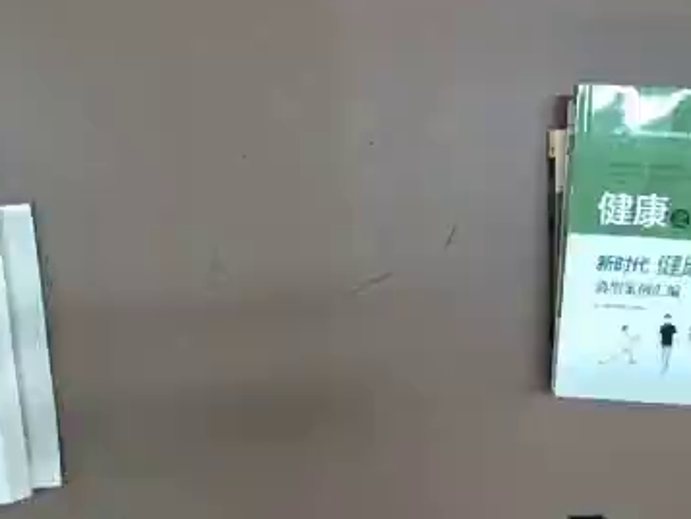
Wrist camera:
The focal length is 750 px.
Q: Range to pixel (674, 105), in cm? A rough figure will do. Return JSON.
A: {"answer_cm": 54}
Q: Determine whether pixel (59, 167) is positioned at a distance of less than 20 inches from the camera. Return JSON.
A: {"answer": false}
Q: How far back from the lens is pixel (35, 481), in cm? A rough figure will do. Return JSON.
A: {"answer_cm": 64}
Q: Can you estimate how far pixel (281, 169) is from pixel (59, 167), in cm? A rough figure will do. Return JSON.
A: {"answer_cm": 18}
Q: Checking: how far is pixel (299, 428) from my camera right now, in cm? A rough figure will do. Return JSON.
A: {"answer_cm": 63}
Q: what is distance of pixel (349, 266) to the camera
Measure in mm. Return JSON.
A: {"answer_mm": 613}
